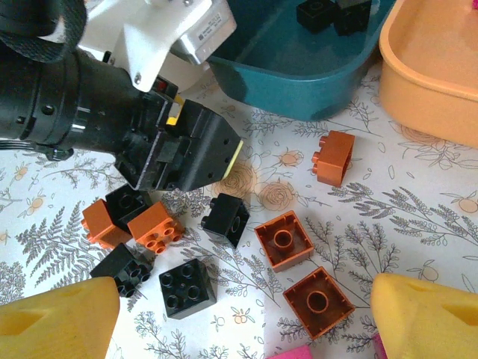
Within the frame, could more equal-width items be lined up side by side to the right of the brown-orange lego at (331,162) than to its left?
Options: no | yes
no

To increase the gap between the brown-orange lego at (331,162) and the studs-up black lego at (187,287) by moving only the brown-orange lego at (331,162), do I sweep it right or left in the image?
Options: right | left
right

